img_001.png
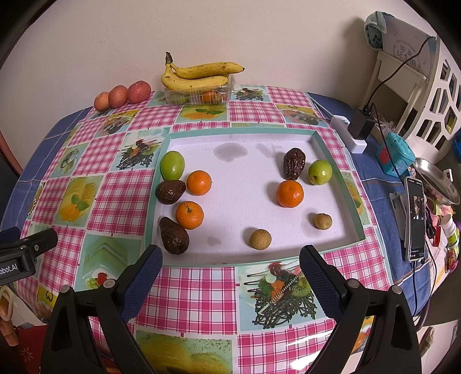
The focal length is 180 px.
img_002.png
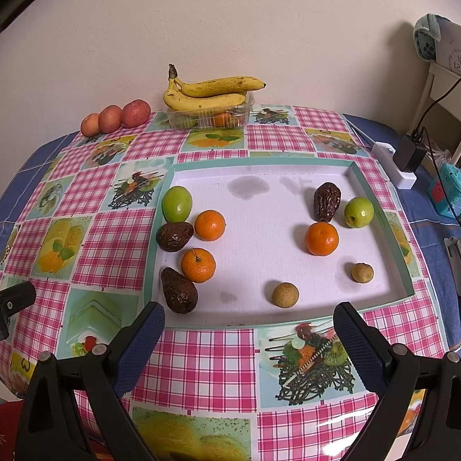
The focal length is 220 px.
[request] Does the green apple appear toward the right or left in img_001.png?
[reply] right
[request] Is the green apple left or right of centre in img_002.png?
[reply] right
